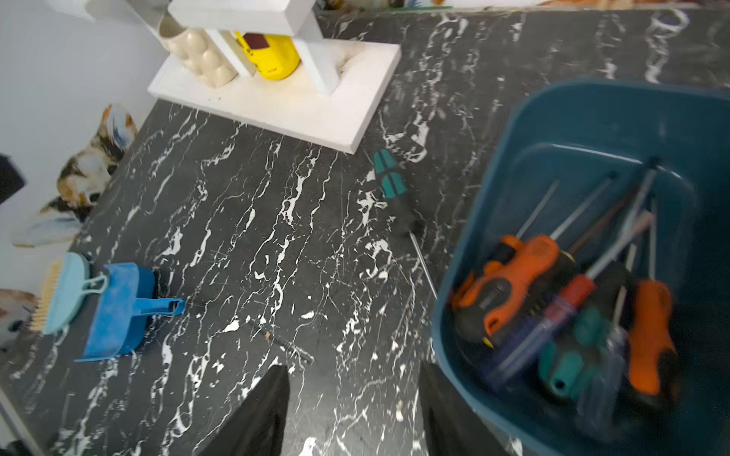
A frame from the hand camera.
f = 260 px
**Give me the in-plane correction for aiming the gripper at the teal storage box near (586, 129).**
The alignment correction needed for the teal storage box in the tool frame is 0.205 meters to the right and 0.062 meters up.

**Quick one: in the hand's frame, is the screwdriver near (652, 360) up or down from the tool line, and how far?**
The TCP, moving up or down in the gripper's frame to center on the screwdriver near (652, 360), needs to go 0.057 meters down.

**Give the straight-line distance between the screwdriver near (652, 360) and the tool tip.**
The screwdriver near (652, 360) lies roughly 0.210 meters from the fingertips.

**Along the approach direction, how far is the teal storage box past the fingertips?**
Moving straight along its axis, the tool tip reaches the level of the teal storage box after 0.180 meters.

